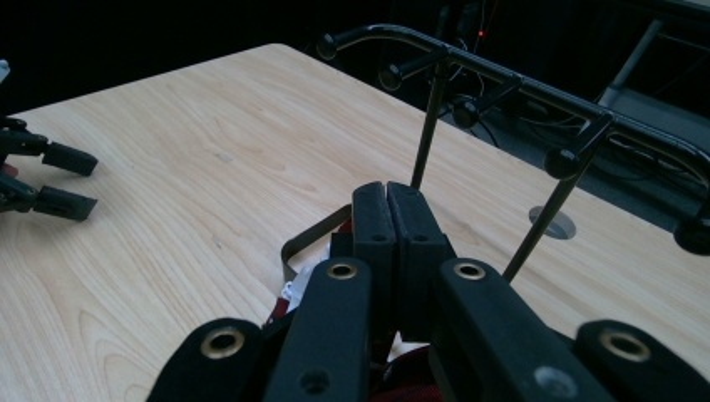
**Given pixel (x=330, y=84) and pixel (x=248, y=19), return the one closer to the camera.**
pixel (x=330, y=84)

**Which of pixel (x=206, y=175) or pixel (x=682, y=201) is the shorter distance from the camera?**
pixel (x=206, y=175)

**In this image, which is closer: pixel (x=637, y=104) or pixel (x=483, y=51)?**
pixel (x=637, y=104)

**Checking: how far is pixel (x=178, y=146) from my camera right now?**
16.6 inches

